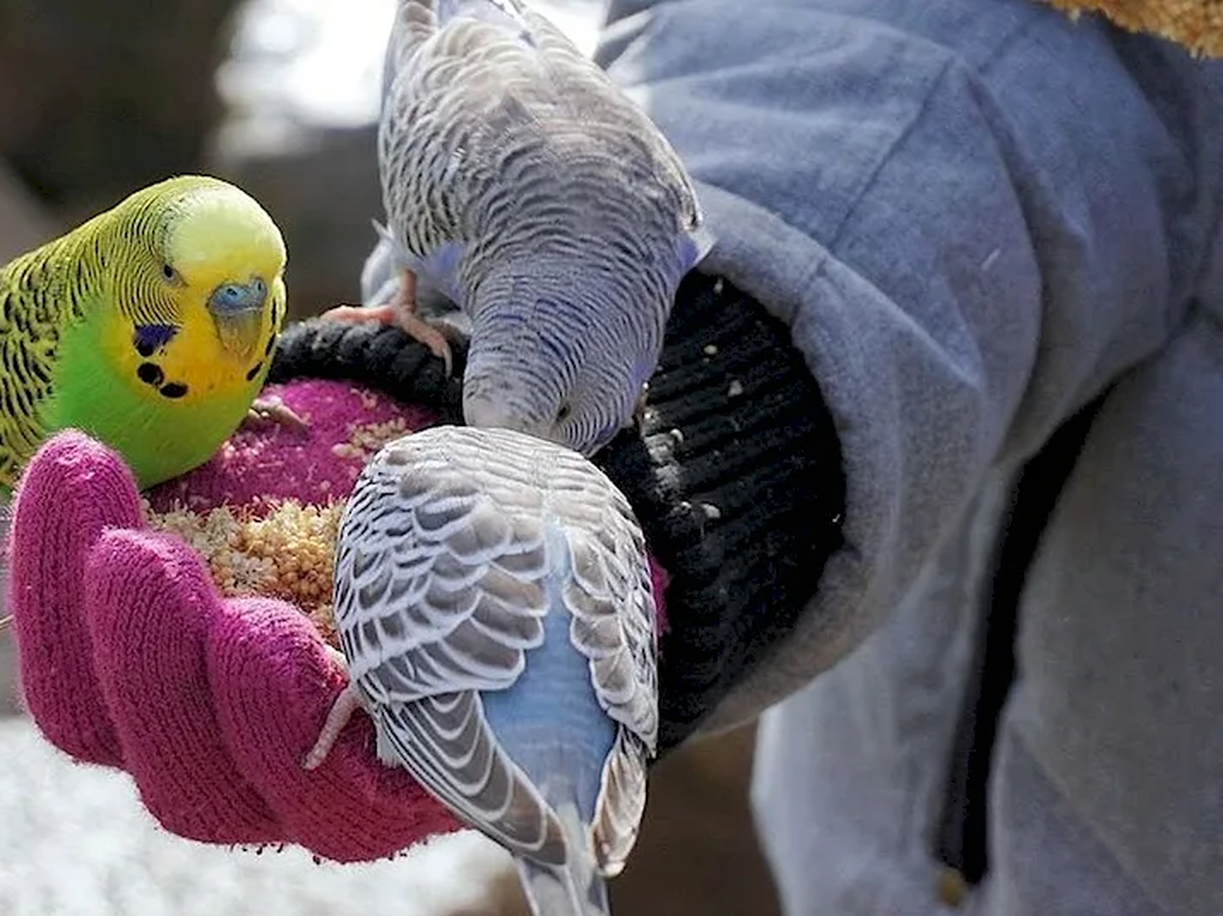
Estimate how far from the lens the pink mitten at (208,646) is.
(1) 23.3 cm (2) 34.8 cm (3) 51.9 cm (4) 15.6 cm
3
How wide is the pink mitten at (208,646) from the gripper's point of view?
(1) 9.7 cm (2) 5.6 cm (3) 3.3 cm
1
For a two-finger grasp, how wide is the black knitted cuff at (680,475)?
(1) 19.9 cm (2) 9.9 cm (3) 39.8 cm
2
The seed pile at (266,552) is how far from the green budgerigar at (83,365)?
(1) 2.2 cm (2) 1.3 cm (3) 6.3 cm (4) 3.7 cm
3
